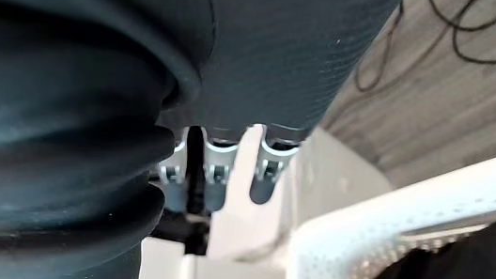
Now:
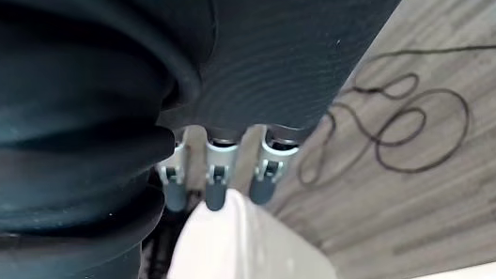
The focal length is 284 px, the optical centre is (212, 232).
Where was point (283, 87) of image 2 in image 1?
on the gripper
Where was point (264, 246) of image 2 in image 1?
[314, 164]
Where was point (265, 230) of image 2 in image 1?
[315, 146]
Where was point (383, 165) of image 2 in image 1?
[461, 57]
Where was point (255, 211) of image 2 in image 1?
hidden
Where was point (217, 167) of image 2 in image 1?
on the gripper
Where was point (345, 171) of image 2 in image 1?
[412, 69]
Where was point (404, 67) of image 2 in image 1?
out of view
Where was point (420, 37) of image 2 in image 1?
out of view
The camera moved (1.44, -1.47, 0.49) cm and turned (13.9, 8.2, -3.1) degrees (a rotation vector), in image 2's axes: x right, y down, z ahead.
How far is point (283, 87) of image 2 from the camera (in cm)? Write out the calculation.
Match in image 1: it moves with the camera, so can't triangulate
Depth by eye ≈ 7.2 cm
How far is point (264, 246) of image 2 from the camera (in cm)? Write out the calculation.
Match in image 1: (314, 164)
Lens distortion: small
Corrected for the turn = (314, 164) rotated by (-13.9, -8.2, 3.1) degrees = (269, 240)
Disparity in y = 240 − 246 = -6 px, too small to triangulate
Depth by eye ≈ 63.8 cm
